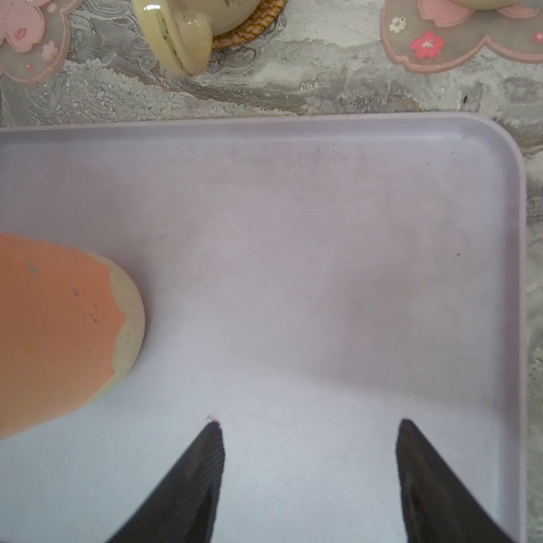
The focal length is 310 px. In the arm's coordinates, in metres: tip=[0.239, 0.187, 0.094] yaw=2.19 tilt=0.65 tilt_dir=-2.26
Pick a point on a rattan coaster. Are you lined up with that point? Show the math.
Rattan coaster: at (251, 28)
Spot straight below the gripper: (333, 386)
Gap right in the picture ≈ -0.053 m
Gap up in the picture ≈ 0.215 m
Picture right, in the arm's axes = (cos(yaw), sin(yaw)) = (cos(2.19), sin(2.19)) = (-0.580, 0.814)
Picture up, in the arm's axes = (-sin(yaw), cos(yaw)) = (-0.814, -0.580)
Move = gap right * picture right + gap up * picture up = -0.053 * (-0.580, 0.814) + 0.215 * (-0.814, -0.580) = (-0.144, -0.168) m
New position = tip + move = (0.239, 0.187) + (-0.144, -0.168) = (0.095, 0.019) m
Distance to move = sqrt((-0.144)^2 + (-0.168)^2) = 0.221 m
Lined up (within 0.02 m)? 0.221 >= 0.02, so no
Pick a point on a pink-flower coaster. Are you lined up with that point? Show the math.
Pink-flower coaster: at (482, 42)
Spot straight below the gripper: (333, 386)
Gap right in the picture ≈ 0.089 m
Gap up in the picture ≈ 0.187 m
Picture right, in the arm's axes = (cos(yaw), sin(yaw)) = (cos(2.19), sin(2.19)) = (-0.580, 0.814)
Picture up, in the arm's axes = (-sin(yaw), cos(yaw)) = (-0.814, -0.580)
Move = gap right * picture right + gap up * picture up = 0.089 * (-0.580, 0.814) + 0.187 * (-0.814, -0.580) = (-0.204, -0.036) m
New position = tip + move = (0.239, 0.187) + (-0.204, -0.036) = (0.035, 0.151) m
Distance to move = sqrt((-0.204)^2 + (-0.036)^2) = 0.207 m
Lined up (within 0.02 m)? 0.207 >= 0.02, so no
